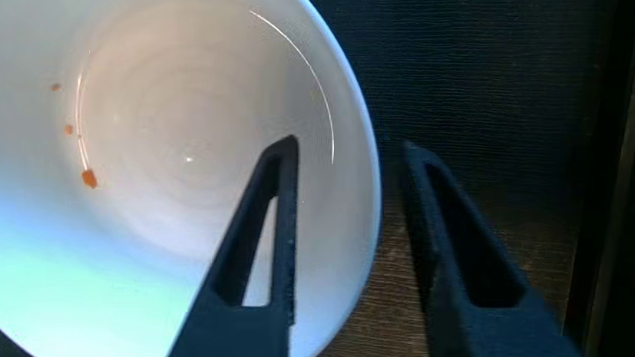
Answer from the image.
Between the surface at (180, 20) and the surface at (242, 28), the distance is 0.8 inches.
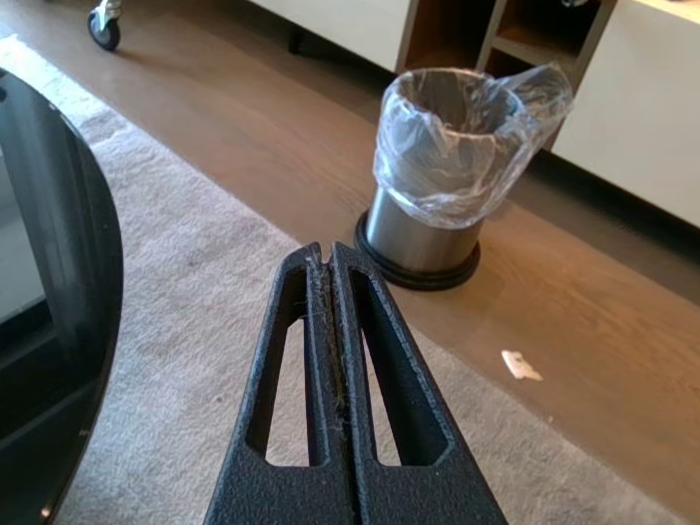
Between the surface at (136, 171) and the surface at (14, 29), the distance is 28.5 inches.
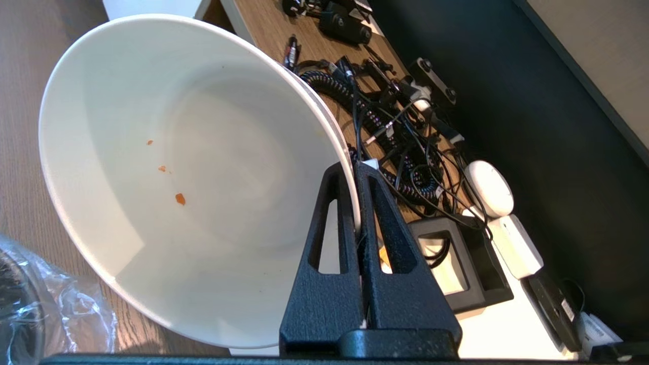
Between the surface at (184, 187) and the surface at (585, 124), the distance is 23.5 inches.
